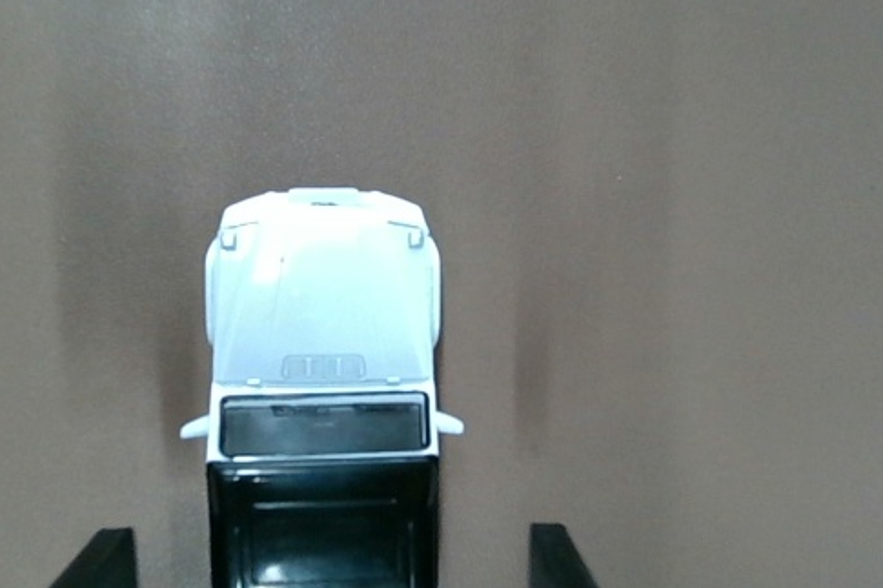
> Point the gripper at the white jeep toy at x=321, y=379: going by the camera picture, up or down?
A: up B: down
A
